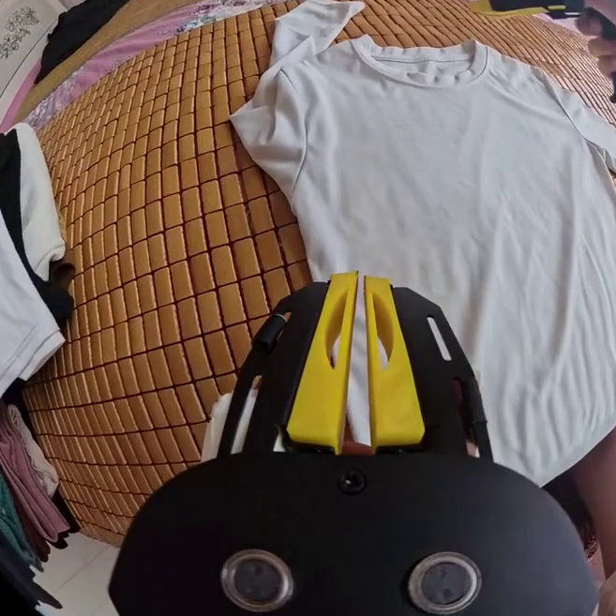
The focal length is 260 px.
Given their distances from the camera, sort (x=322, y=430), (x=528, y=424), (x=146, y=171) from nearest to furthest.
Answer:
(x=322, y=430), (x=528, y=424), (x=146, y=171)

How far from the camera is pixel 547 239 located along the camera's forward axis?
20.3cm

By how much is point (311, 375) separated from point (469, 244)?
0.222 meters

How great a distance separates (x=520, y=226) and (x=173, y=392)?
396 mm

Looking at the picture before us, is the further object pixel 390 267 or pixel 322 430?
pixel 390 267

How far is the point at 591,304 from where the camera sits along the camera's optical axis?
7.48 inches

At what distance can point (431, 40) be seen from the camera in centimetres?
23.4

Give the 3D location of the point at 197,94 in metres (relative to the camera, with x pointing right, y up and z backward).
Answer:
(-0.167, 0.276, -0.270)

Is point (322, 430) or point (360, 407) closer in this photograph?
point (322, 430)

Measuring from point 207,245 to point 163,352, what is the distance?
11.4cm

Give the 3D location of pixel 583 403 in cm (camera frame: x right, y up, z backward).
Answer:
(31.0, -12.9, -18.7)

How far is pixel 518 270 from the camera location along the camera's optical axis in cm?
20.8

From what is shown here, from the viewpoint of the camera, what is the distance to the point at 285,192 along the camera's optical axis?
9.49 inches

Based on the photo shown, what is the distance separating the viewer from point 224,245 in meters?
0.250

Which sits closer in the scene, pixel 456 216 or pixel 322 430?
pixel 322 430

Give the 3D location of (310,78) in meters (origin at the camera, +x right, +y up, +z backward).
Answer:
(-0.010, 0.264, -0.236)

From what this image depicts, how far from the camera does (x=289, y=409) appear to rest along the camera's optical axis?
2.81 inches

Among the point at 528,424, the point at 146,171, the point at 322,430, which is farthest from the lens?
the point at 146,171

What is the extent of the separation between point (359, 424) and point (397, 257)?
0.505 ft

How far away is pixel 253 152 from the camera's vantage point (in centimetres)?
24.5

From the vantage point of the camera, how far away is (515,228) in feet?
0.691

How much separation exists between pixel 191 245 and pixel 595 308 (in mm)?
463

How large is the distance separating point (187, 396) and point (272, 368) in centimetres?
20.4
